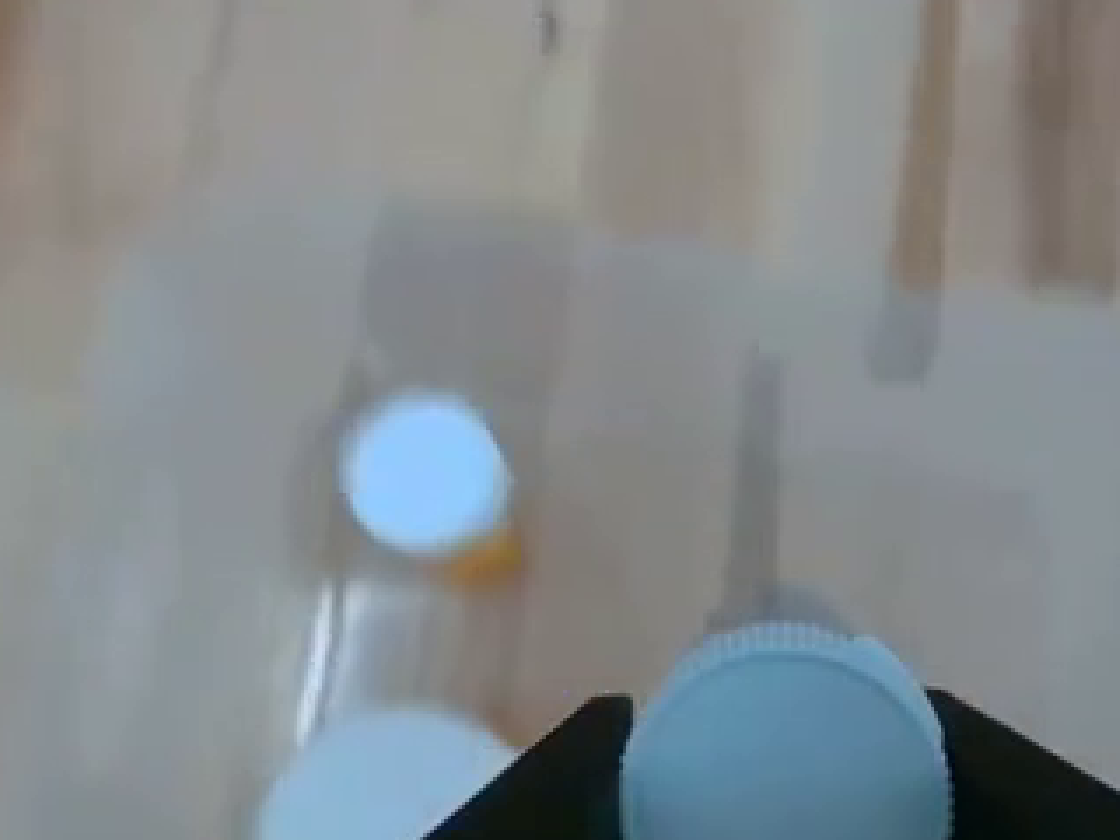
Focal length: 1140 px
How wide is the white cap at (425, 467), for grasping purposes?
That'd be about 26 mm.
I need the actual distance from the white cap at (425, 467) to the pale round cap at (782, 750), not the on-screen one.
About 117 mm.
